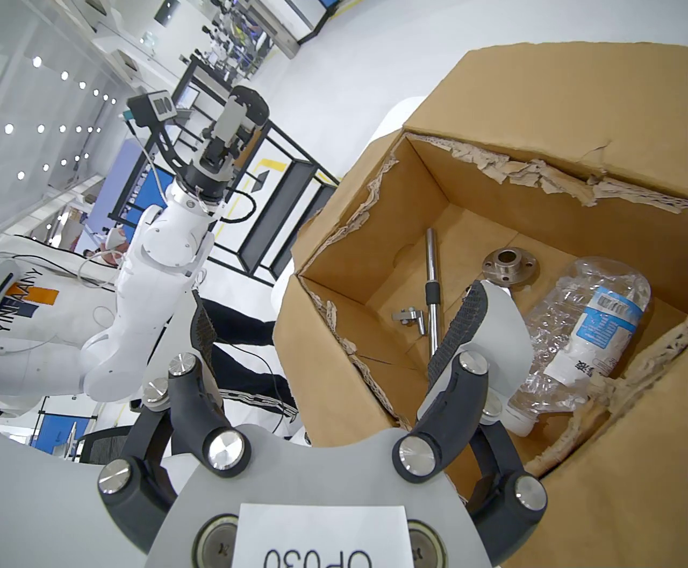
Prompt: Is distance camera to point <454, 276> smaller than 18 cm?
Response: No.

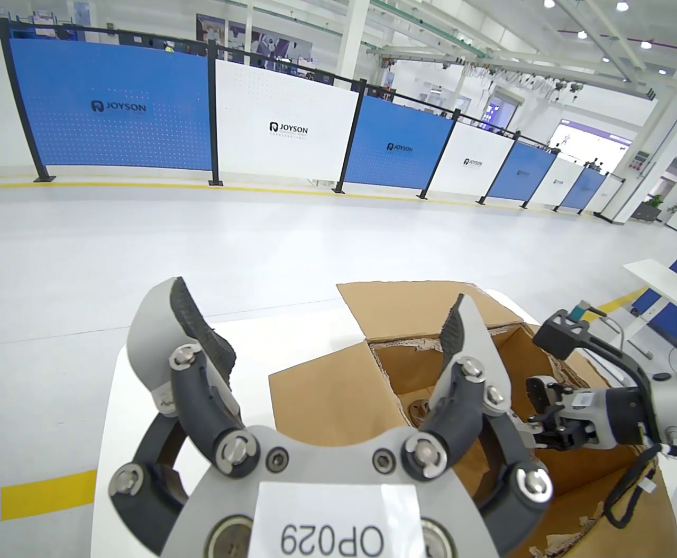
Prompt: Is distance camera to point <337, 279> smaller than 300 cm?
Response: Yes.

